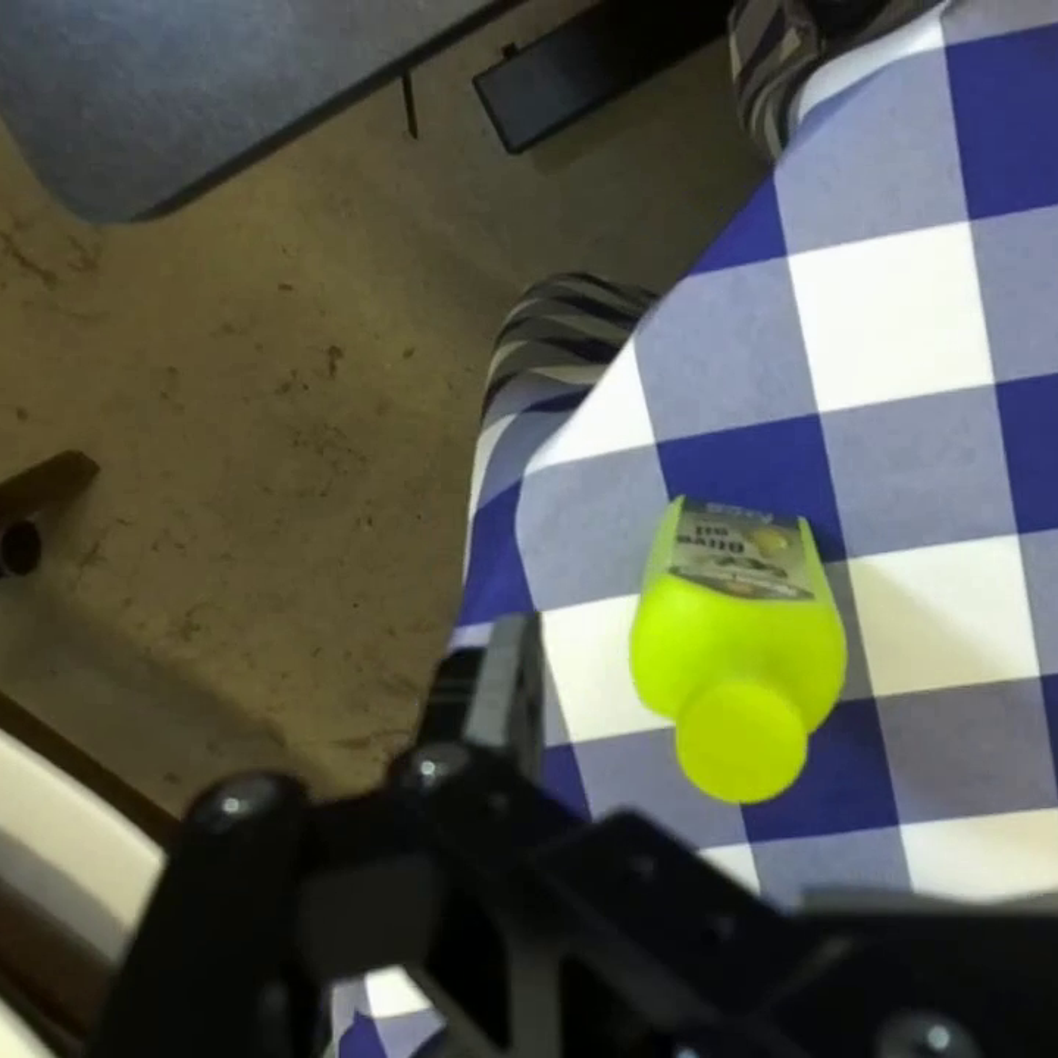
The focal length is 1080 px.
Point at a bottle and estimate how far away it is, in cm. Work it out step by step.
Position in the image: (738, 632)
Edges: (630, 636), (844, 675)
Size in pixels = sqrt((844 - 630)**2 + (675 - 636)**2) = 218 px
Actual size ~ 3.9 cm
Distance from the camera = focal length * actual size / size in pixels = 1080 * 3.9 / 218 = 19.3 cm
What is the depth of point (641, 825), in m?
0.099
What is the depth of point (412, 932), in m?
0.114
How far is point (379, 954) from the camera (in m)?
0.114
